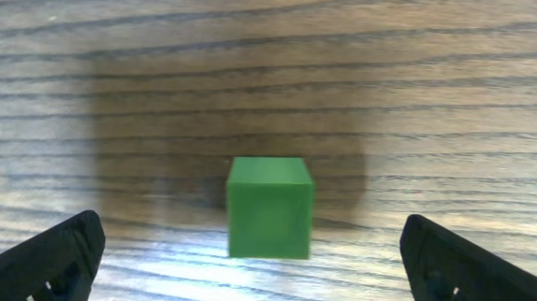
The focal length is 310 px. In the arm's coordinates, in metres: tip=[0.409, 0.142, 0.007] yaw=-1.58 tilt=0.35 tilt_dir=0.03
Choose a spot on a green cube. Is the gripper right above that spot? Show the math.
Green cube: at (269, 206)
Going straight down, the gripper lands at: (251, 229)
Gap right in the picture ≈ 0.006 m
Gap up in the picture ≈ 0.009 m
Picture right, in the arm's axes = (cos(yaw), sin(yaw)) = (cos(-1.58), sin(-1.58)) = (-0.009, -1.000)
Picture up, in the arm's axes = (-sin(yaw), cos(yaw)) = (1.000, -0.009)
Move = gap right × picture right + gap up × picture up = 0.006 × (-0.009, -1.000) + 0.009 × (1.000, -0.009) = (0.009, -0.006) m
Goal = tip + move = (0.409, 0.142) + (0.009, -0.006) = (0.418, 0.136) m
Length of the move = √(0.009² + (-0.006)²) = 0.011 m
Lined up (within 0.02 m)? 0.011 < 0.02, so yes
